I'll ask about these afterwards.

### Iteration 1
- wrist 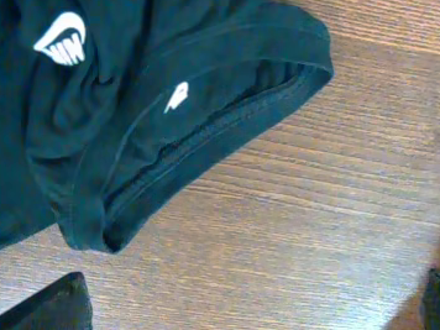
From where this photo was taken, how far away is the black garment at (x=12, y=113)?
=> 23.1 cm
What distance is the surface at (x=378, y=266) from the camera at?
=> 24.3 cm

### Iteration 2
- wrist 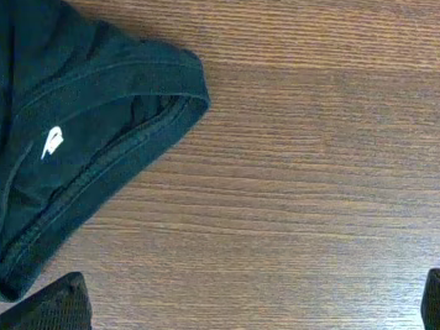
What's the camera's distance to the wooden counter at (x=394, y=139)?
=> 23.9 cm
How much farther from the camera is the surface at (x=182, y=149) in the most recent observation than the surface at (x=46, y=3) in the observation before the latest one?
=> 4.5 cm

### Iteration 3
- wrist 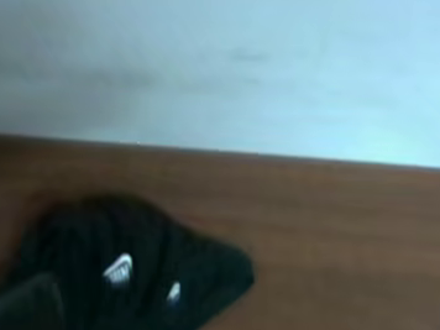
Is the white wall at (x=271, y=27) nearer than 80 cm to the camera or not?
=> yes
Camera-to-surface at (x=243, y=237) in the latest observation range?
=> 47.6 cm

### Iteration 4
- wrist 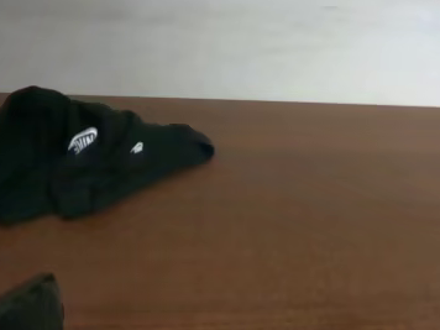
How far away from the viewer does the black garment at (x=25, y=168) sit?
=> 42.3 cm
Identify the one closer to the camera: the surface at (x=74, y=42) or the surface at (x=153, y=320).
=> the surface at (x=153, y=320)
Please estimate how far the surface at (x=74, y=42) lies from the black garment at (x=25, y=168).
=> 24.3 cm
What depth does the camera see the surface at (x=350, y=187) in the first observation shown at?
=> 23.7 cm
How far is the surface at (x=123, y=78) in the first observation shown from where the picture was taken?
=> 21.2 cm
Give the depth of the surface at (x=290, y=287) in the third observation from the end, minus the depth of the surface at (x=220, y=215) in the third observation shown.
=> -24.5 cm
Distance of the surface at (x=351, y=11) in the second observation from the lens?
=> 23.4 cm
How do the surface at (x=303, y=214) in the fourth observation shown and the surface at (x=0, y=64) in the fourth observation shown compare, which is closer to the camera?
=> the surface at (x=303, y=214) in the fourth observation shown
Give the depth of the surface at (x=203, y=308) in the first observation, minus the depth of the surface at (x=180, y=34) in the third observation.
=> -14.6 cm
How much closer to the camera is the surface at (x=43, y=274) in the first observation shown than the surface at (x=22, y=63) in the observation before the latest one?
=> 21.3 cm
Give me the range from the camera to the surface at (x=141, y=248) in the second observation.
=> 25.0 cm
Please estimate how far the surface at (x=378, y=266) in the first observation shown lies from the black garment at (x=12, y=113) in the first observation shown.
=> 23.1 cm
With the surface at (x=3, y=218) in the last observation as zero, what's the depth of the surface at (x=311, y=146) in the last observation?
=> 11.8 cm
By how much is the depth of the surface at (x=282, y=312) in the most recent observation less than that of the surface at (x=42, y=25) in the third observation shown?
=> 12.4 cm
